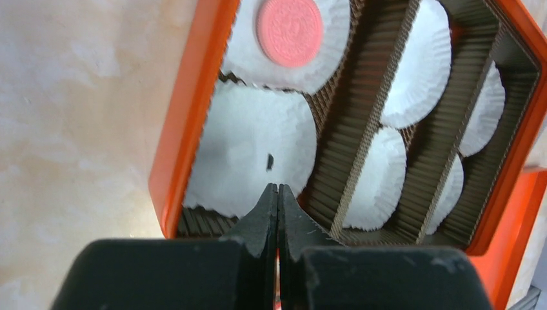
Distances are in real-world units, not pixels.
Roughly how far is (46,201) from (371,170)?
220 millimetres

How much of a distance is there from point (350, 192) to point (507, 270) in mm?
538

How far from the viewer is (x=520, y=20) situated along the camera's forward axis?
213 millimetres

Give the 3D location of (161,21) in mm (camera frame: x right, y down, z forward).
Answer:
(-60, -69, 142)

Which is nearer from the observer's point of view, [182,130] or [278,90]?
[182,130]

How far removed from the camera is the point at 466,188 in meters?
0.302

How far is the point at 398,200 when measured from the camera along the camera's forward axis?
0.829 ft

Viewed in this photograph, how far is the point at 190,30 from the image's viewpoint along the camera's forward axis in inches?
5.79

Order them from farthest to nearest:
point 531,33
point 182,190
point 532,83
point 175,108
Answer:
point 532,83, point 531,33, point 175,108, point 182,190

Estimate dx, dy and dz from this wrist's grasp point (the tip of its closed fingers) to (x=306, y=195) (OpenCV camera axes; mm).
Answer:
(21, 10, 51)

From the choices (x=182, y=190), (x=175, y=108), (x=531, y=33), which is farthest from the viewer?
(x=531, y=33)

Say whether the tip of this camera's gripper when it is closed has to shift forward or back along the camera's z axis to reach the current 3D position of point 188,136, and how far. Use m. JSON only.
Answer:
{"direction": "back", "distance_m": 0.039}

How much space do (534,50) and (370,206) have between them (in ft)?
0.654

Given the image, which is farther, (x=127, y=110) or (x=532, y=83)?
(x=532, y=83)

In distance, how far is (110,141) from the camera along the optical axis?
145 millimetres

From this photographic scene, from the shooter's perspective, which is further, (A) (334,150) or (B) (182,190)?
(A) (334,150)

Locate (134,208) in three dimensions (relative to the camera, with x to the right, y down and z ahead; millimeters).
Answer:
(-83, 31, 159)

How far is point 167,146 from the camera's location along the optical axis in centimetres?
13.4

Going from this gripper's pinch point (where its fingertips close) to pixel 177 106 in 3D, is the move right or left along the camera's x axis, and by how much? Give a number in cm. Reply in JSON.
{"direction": "left", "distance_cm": 4.9}

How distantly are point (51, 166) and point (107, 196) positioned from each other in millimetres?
29

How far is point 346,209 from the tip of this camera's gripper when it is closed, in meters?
0.056

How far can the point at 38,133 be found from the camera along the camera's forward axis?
0.424 ft

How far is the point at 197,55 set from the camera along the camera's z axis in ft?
0.394

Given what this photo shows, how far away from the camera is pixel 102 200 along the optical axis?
150 mm

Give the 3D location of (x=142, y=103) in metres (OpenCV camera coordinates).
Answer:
(-0.072, -0.027, 0.148)

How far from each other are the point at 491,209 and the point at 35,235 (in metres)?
0.376

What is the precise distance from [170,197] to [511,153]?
1.077 feet
